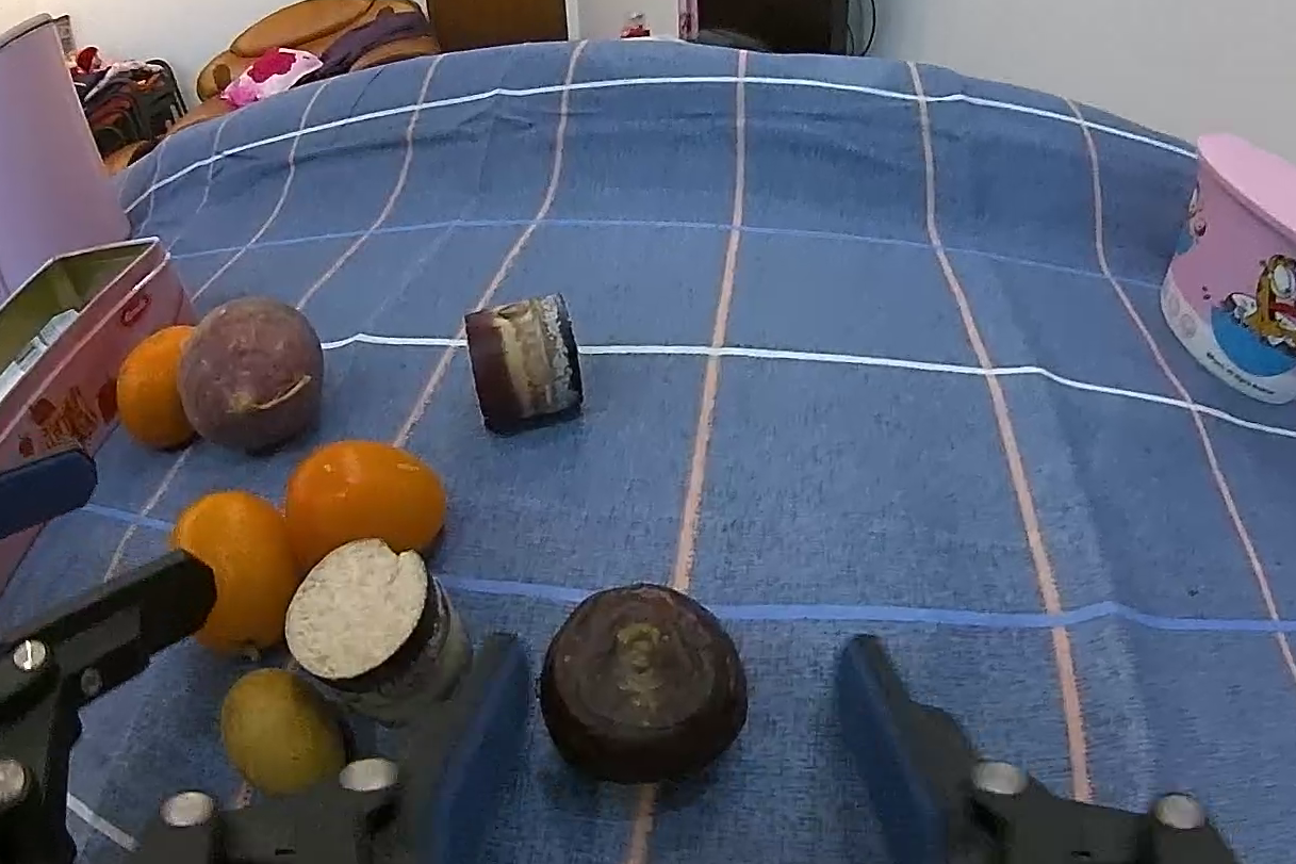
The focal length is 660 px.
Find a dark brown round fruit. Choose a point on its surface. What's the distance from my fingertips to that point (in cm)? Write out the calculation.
Where the fingertips would meet: at (683, 657), depth ≈ 12.9 cm
Dark brown round fruit: at (644, 687), depth ≈ 10.9 cm
Ahead = object depth - fingertip depth = 10.9 - 12.9 = -2.0 cm
Right of the fingertips ≈ -0.7 cm
Down from the fingertips ≈ 0.0 cm
Total distance = √(ahead² + right² + down²) = √((-2.0)² + (-0.7)² + 0.0²) = 2.1 cm
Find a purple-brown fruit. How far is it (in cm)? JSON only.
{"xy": [253, 356], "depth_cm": 15.7}
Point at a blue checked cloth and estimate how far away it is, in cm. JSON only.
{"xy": [892, 390], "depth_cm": 18.8}
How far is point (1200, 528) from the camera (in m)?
0.150
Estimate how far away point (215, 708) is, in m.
0.121
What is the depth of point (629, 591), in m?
0.120
